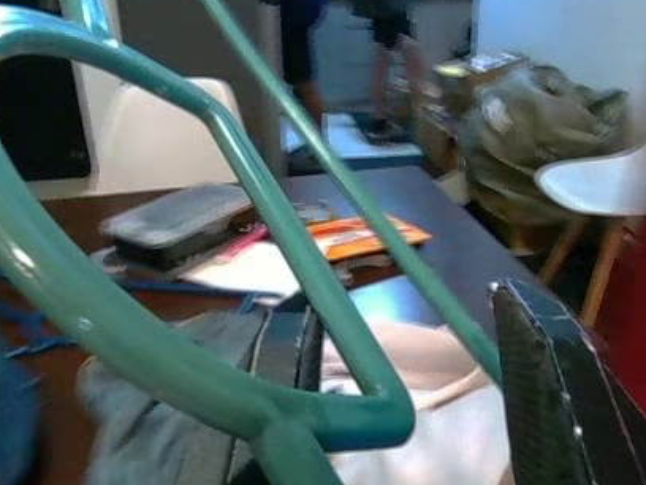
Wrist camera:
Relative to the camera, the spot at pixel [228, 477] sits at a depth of 7.0 cm.
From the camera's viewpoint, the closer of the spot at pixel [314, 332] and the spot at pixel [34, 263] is the spot at pixel [34, 263].
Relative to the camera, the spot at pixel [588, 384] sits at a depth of 7.8 cm.
